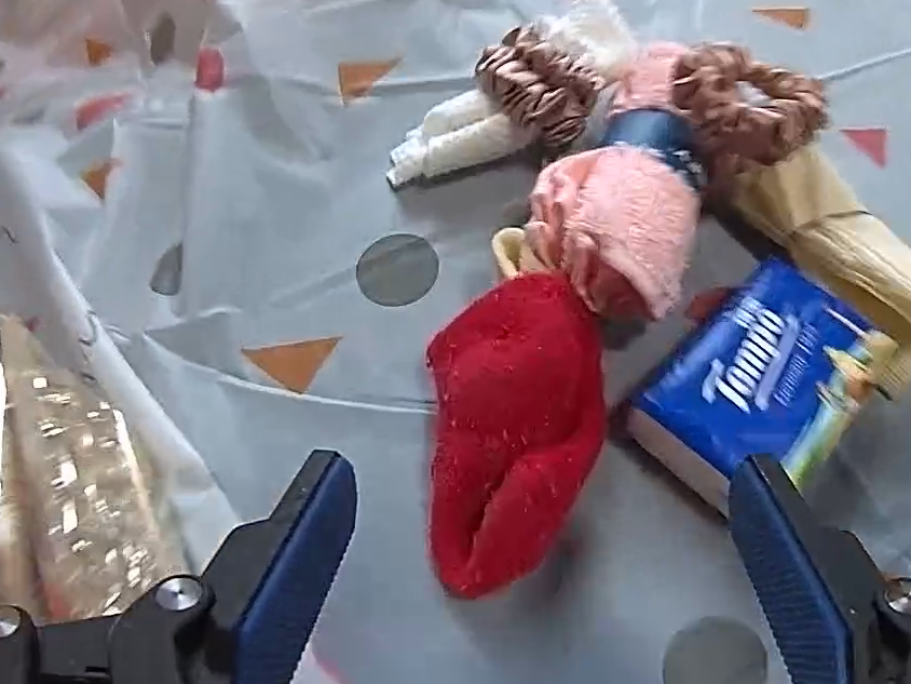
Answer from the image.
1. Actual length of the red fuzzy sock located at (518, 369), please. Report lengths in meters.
0.085 meters
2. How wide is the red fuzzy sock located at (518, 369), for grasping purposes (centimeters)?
4.7 centimeters
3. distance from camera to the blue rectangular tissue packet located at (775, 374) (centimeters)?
18.3 centimeters
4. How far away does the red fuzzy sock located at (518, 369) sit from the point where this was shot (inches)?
7.1 inches
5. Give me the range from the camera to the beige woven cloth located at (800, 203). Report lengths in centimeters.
22.3 centimeters
